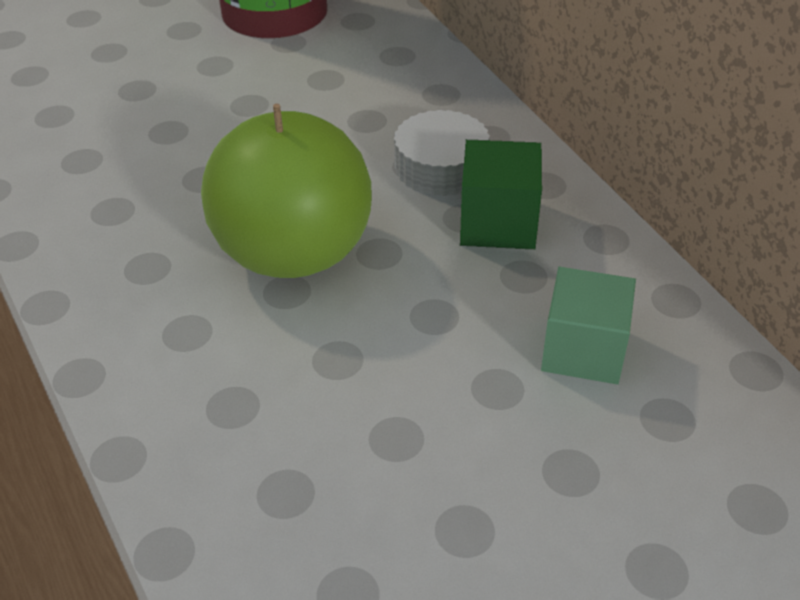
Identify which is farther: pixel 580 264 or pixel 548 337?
pixel 580 264

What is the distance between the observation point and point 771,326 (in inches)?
13.23

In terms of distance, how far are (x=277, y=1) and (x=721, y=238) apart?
24.9 cm

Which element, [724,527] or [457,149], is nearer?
[724,527]

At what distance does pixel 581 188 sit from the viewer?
401 mm

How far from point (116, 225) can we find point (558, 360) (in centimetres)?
18.4

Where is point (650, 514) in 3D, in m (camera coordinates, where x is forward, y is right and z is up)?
(0.292, 0.075, -0.064)

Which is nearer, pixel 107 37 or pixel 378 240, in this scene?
pixel 378 240

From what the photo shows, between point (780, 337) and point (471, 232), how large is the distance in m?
0.116

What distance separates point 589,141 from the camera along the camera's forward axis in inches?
15.94

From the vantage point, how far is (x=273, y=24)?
0.484 meters

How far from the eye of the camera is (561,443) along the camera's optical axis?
1.020 ft

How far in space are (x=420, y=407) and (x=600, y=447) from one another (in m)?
0.059

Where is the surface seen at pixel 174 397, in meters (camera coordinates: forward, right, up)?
(0.326, -0.075, -0.033)

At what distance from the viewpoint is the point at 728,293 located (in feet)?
1.156

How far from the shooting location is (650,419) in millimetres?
317

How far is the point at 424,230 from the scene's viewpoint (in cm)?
38.4
